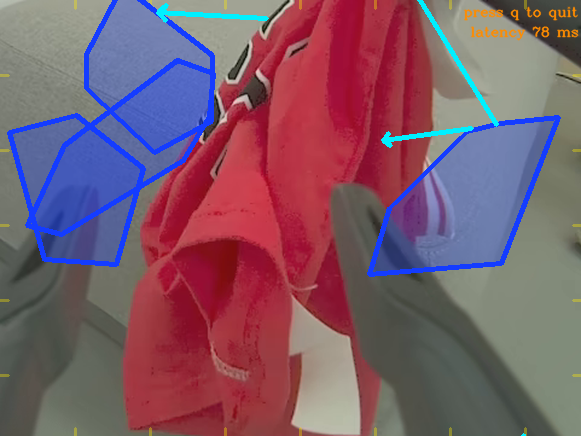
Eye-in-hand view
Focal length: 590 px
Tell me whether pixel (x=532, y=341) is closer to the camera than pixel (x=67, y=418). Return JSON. {"result": false}
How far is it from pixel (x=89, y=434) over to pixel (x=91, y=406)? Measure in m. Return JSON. {"result_m": 0.03}
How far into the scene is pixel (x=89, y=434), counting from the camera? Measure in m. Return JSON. {"result_m": 0.63}
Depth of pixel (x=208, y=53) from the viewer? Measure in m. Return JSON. {"result_m": 0.54}
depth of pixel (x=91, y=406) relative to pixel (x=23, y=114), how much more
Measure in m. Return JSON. {"result_m": 0.12}
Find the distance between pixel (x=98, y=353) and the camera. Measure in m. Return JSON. {"result_m": 0.70}
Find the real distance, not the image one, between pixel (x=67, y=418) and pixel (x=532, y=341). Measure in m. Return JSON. {"result_m": 0.65}
